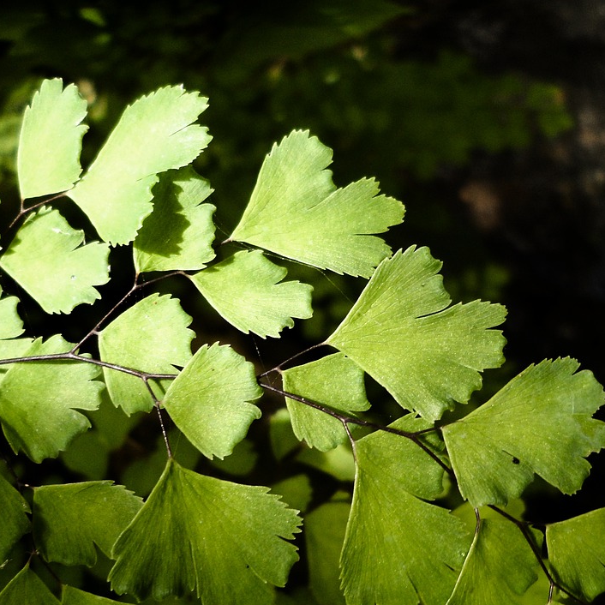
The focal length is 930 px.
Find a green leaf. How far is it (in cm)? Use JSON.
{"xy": [393, 548], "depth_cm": 10.1}
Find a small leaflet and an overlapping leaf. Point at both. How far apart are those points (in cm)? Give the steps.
Small leaflet: pixel (421, 336), depth ≈ 9.9 cm
Overlapping leaf: pixel (208, 547), depth ≈ 10.1 cm
Offset in the image plane ≈ 3.2 cm
Depth offset = 10.1 - 9.9 = 0.2 cm
Straight-line distance = √(offset in the image plane² + depth offset²) = √(3.2² + 0.2²) = 3.2 cm
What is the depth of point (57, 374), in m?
0.10
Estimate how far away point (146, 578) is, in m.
0.10
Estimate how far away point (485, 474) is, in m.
0.10
